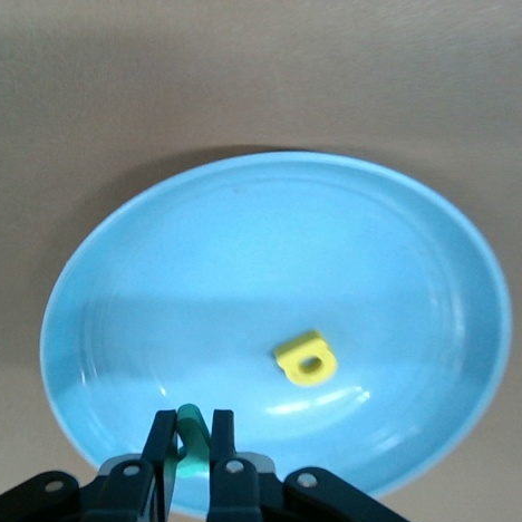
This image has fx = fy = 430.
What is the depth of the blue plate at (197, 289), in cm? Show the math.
True size ≈ 19.0 cm
Edges: (52, 293), (509, 342)
Size in pixels = √((509 − 52)² + (342 − 293)²) = 460 px
Distance = focal length × true size / size in pixels = 430 × 19.0 / 460 = 17.8 cm
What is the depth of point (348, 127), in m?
0.161
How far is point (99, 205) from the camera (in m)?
0.173
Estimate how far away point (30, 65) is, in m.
0.147
